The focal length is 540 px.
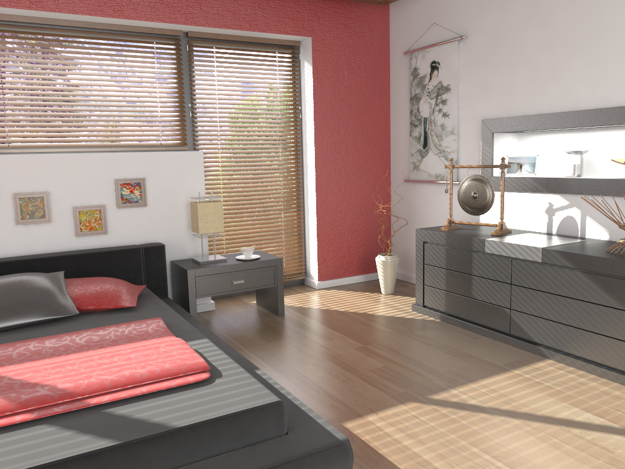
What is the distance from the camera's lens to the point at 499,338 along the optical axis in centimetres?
327

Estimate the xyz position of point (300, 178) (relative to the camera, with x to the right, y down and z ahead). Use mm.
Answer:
(-104, -487, 4716)

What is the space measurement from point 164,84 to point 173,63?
17 cm

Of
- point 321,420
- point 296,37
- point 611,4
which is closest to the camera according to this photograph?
point 321,420

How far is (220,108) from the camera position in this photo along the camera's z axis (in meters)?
4.27

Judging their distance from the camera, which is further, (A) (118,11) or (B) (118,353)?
(A) (118,11)

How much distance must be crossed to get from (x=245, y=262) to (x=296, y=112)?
157 cm

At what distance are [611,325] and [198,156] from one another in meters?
2.83

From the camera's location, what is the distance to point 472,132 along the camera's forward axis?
160 inches

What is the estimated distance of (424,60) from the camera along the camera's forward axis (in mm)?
4416

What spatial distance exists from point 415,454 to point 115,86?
3.19 meters

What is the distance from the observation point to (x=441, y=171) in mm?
4361

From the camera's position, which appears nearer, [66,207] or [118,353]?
[118,353]

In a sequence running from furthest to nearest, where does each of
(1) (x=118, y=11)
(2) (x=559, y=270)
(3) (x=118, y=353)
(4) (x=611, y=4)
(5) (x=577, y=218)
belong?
(1) (x=118, y=11) → (5) (x=577, y=218) → (4) (x=611, y=4) → (2) (x=559, y=270) → (3) (x=118, y=353)

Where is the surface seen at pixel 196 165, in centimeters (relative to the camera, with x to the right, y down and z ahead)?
(-85, -51, 396)

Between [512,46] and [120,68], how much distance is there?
9.09ft

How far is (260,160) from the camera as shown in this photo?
450cm

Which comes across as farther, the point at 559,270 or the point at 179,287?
the point at 179,287

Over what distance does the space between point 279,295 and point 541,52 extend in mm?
2393

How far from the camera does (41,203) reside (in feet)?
11.4

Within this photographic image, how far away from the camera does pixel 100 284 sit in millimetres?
3104

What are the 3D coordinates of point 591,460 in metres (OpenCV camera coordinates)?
(1.03, 0.83, 1.99)

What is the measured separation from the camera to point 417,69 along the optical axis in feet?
14.7
